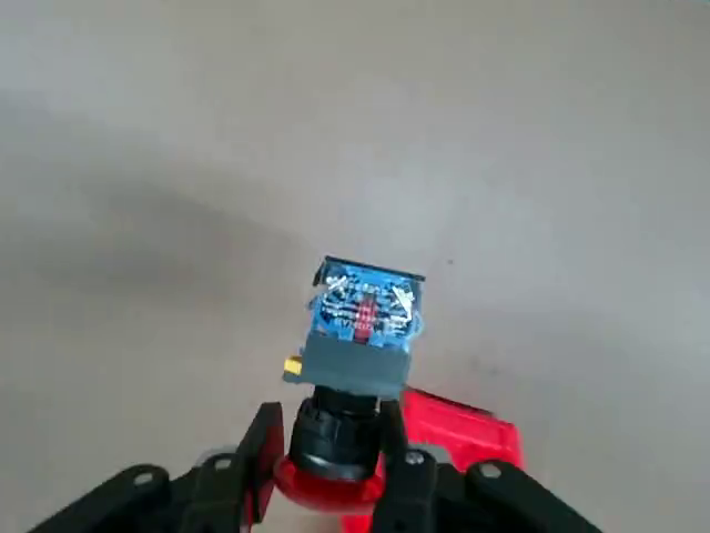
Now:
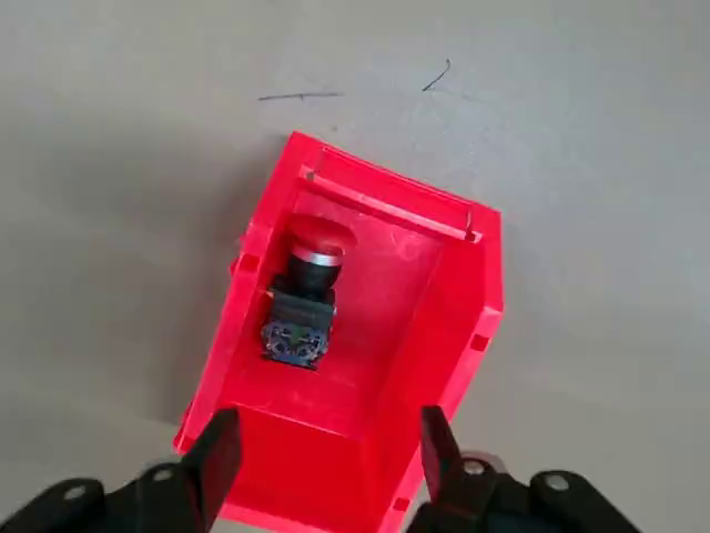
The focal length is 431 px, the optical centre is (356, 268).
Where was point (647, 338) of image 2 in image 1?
[595, 488]
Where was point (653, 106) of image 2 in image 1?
[592, 362]
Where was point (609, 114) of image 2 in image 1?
[569, 368]
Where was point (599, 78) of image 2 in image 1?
[563, 350]
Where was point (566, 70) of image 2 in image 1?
[545, 348]
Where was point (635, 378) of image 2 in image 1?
[589, 512]
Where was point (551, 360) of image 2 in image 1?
hidden
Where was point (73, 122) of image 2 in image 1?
[262, 391]
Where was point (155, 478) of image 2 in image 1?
on the gripper
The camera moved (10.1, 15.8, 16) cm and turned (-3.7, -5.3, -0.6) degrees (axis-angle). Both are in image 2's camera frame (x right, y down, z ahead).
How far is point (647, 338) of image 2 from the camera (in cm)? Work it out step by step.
In image 1: (595, 488)
Lens distortion: small
Corrected for the turn = (595, 488) rotated by (3.7, 5.3, 0.6) degrees = (639, 468)
Shift in y = 468 − 338 = 130 px
Pixels from centre = 468 − 268 = 200 px
Depth = (focal length × move down − pixels from centre × move ahead) ÷ shift = (431 × 15.8 − 200 × 16) ÷ 130 = (6809.8 − 3200) ÷ 130 = 3609.8 ÷ 130 = 27.8 cm
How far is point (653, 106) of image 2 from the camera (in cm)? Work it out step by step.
In image 1: (592, 362)
Lens distortion: small
Corrected for the turn = (592, 362) rotated by (3.7, 5.3, 0.6) degrees = (642, 340)
Shift in y = 340 − 106 = 234 px
Pixels from centre = 340 − 268 = 72 px
Depth = (focal length × move down − pixels from centre × move ahead) ÷ shift = (431 × 15.8 − 72 × 16) ÷ 234 = (6809.8 − 1152) ÷ 234 = 5657.8 ÷ 234 = 24.2 cm
